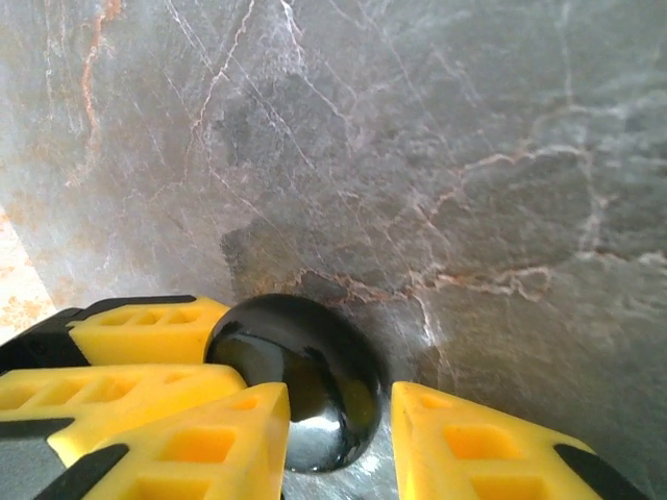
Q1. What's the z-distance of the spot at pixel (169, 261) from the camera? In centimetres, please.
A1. About 17 centimetres from the camera.

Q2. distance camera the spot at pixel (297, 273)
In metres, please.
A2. Looks like 0.11 metres.

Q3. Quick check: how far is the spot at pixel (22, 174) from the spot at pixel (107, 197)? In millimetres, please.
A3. My estimate is 191 millimetres.

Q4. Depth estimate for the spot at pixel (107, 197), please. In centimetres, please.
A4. Maybe 20 centimetres.

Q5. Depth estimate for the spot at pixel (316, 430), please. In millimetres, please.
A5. Approximately 98 millimetres.

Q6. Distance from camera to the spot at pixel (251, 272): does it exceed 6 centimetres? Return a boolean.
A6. true

